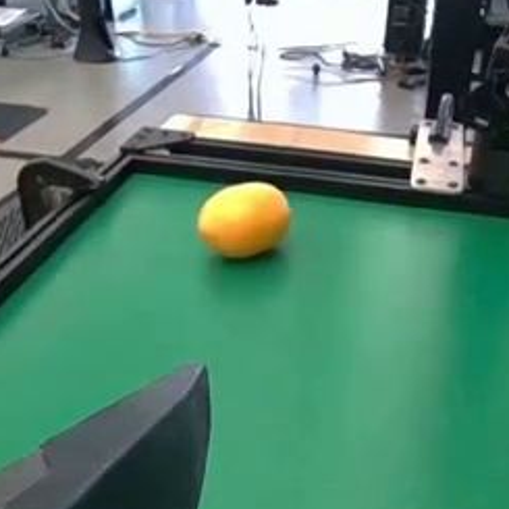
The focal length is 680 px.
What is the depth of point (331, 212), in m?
0.630
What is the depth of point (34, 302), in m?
0.493
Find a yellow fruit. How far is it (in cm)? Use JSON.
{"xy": [246, 210], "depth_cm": 53.6}
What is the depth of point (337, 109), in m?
3.330
